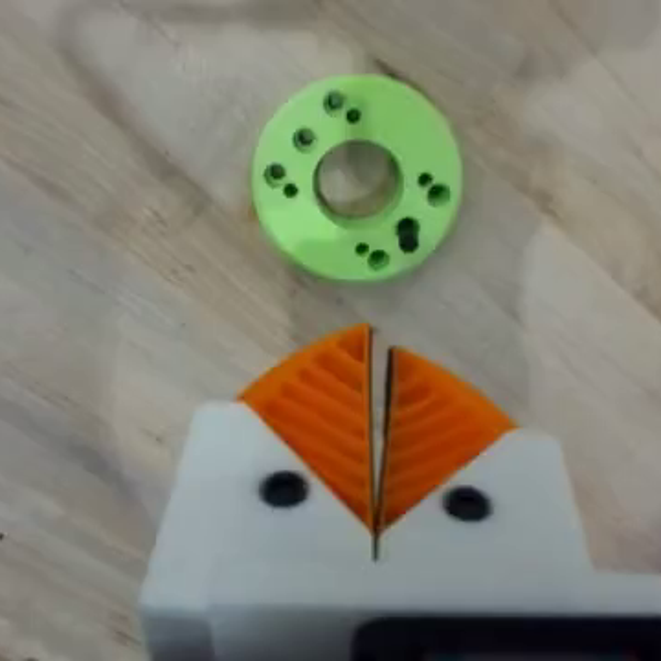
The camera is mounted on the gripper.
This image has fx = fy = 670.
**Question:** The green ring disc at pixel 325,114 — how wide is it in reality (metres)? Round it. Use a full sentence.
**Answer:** The real width of the green ring disc at pixel 325,114 is roughly 0.09 m.

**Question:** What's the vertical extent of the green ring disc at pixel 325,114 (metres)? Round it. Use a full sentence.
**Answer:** In this pose, the height of the green ring disc at pixel 325,114 is 0.02 m.

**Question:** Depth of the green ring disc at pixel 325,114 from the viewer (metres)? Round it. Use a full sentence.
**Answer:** The green ring disc at pixel 325,114 sits 0.27 m from the camera.

